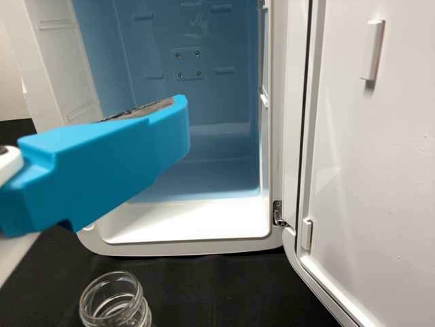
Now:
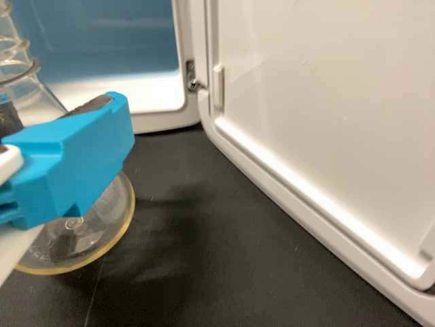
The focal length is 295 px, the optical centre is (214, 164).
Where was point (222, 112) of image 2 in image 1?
[308, 252]
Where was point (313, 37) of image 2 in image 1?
[408, 243]
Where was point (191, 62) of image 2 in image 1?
[279, 201]
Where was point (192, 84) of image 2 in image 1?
[279, 221]
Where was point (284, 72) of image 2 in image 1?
[378, 254]
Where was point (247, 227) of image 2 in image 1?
out of view
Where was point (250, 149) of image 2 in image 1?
[340, 299]
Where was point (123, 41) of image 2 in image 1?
[206, 155]
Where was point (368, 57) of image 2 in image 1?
out of view
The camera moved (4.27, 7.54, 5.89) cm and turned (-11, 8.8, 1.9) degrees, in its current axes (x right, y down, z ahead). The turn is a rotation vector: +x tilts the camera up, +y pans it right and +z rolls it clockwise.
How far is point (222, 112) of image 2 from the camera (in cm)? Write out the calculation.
In image 1: (308, 252)
Lens distortion: small
Without the rotation = (308, 252) rotated by (11, -8.8, -1.9) degrees = (259, 189)
Disparity in y = 189 - 112 = 77 px
Pixels from centre = 189 - 164 = 25 px
Depth = (focal length × move down - pixels from centre × move ahead) / disparity = (295 × 7.54 - 25 × 5.89) / 77 = (2224.3 - 147.25) / 77 = 2077.05 / 77 = 27.0 cm
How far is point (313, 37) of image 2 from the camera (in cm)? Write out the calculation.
In image 1: (408, 243)
Lens distortion: small
Without the rotation = (408, 243) rotated by (11, -8.8, -1.9) degrees = (346, 176)
Disparity in y = 176 - 37 = 139 px
Pixels from centre = 176 - 164 = 12 px
Depth = (focal length × move down - pixels from centre × move ahead) / disparity = (295 × 7.54 - 12 × 5.89) / 139 = (2224.3 - 70.68) / 139 = 2153.62 / 139 = 15.5 cm
